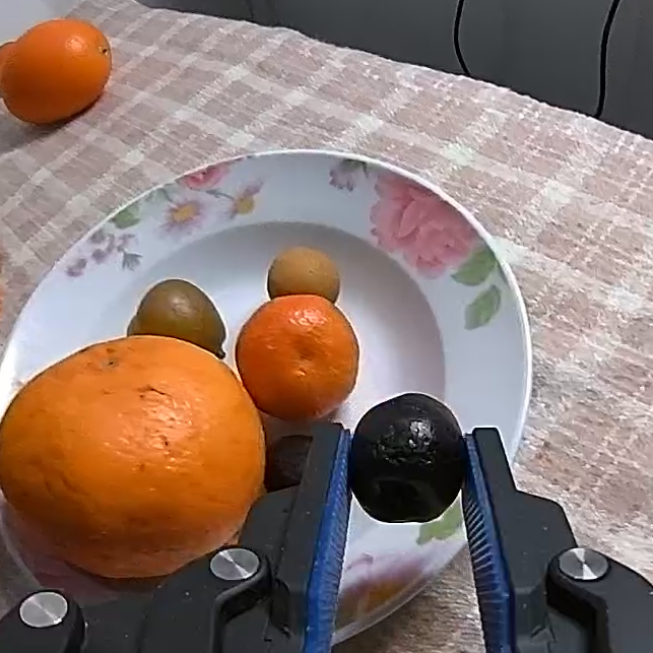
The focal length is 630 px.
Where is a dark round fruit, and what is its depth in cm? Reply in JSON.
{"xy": [404, 459], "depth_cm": 11.2}
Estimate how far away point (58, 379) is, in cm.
14.1
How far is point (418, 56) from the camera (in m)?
0.502
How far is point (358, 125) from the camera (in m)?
0.291
